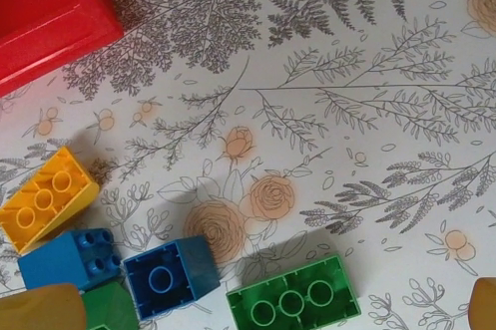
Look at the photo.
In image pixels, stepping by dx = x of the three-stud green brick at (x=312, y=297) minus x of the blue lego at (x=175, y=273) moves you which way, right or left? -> right
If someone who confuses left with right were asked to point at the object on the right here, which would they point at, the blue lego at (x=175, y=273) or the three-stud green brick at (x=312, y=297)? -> the blue lego
